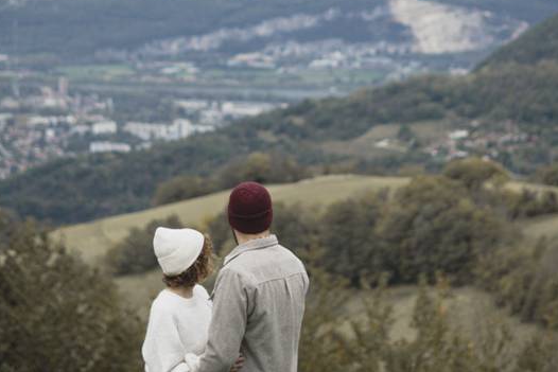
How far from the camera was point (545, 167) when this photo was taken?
189 ft

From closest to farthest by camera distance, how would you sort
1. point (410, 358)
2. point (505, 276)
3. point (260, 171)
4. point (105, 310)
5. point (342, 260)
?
point (410, 358)
point (105, 310)
point (505, 276)
point (342, 260)
point (260, 171)

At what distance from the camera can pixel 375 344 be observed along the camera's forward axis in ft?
44.4

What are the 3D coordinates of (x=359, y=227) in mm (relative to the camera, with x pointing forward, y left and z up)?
(42304, -3269, -1688)

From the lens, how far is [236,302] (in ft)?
16.8

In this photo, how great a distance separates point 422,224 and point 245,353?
3548 centimetres

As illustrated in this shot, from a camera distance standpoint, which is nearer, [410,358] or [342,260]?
[410,358]

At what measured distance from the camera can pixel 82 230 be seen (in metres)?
56.0

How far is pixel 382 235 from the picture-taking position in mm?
41244

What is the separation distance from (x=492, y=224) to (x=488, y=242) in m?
1.25

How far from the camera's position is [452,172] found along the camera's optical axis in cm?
4845

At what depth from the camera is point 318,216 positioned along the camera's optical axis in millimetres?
45084

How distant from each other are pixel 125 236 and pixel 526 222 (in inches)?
715

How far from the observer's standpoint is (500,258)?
117ft

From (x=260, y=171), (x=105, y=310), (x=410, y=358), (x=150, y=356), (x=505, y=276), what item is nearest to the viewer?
(x=150, y=356)

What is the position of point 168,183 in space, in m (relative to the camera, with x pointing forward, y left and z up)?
(64.08, 6.85, 0.13)

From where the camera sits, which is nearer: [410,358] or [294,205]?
[410,358]

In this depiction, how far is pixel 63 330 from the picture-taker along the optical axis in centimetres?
1448

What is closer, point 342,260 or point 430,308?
point 430,308

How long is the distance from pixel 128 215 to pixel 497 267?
28.4 meters

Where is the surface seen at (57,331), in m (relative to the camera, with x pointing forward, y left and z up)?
(14.38, 3.06, -2.01)

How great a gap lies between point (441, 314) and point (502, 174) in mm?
34411

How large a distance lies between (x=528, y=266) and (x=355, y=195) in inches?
594
